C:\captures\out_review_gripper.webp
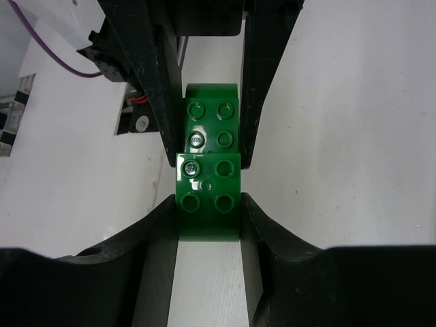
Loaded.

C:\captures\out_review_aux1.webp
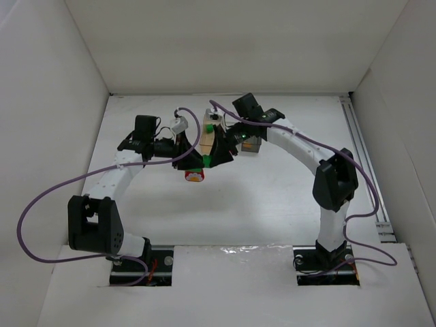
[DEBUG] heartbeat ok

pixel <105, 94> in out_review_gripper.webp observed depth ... 0.56 metres
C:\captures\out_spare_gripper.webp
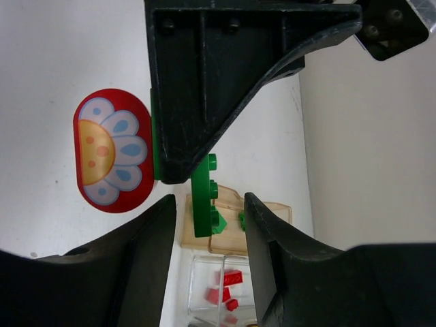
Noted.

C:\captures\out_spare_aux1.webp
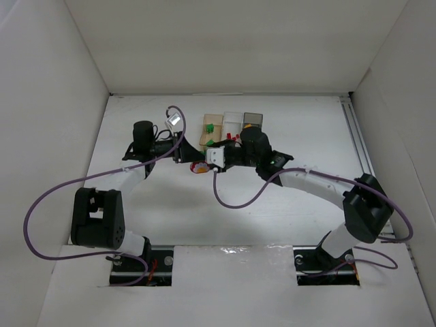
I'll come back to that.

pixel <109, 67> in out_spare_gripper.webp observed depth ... 0.34 metres
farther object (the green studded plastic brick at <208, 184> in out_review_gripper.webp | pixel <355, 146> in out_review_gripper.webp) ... Pixel <355, 146> in out_review_gripper.webp
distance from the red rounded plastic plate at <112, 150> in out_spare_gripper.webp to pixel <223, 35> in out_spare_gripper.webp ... 0.08 metres
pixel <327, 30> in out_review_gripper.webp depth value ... 0.36 metres
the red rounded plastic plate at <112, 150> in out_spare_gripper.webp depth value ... 0.13 metres
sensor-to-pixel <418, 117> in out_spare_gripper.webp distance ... 0.47 metres
